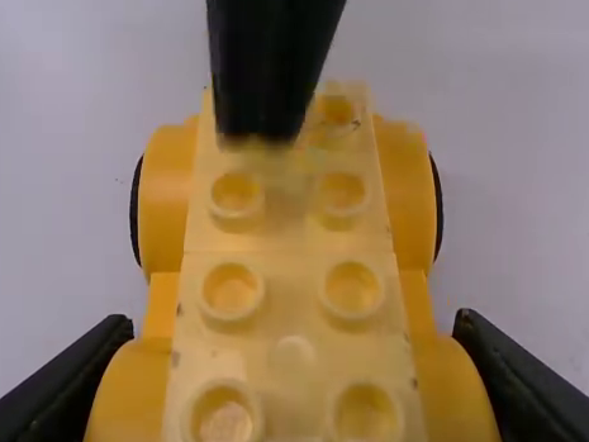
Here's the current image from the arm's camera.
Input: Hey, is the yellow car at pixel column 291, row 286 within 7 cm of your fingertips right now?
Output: Yes.
